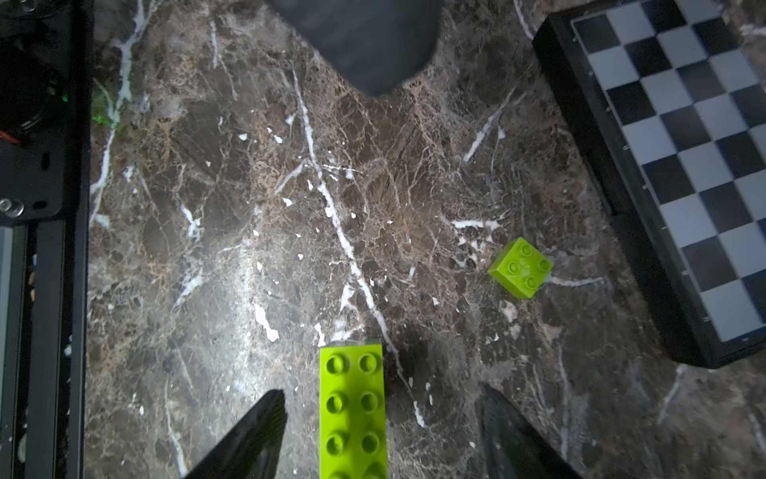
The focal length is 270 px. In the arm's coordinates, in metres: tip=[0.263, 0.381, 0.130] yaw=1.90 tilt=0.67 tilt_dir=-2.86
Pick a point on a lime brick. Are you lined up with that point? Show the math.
Lime brick: at (352, 398)
Going straight down, the gripper lands at: (378, 375)
Offset right in the image ~ -0.013 m
Offset up in the image ~ -0.009 m
Image right, in the arm's axes = (cos(yaw), sin(yaw)) = (cos(1.90), sin(1.90)) = (-0.323, 0.946)
Image up, in the arm's axes = (-sin(yaw), cos(yaw)) = (-0.946, -0.323)
Move = offset right * image right + offset up * image up = -0.013 * (-0.323, 0.946) + (-0.009) * (-0.946, -0.323) = (0.013, -0.009) m
Goal = tip + move = (0.263, 0.381) + (0.013, -0.009) = (0.276, 0.372) m
Distance to move = sqrt(0.013**2 + (-0.009)**2) = 0.016 m
Lined up (within 0.02 m)? 0.016 < 0.02, so yes
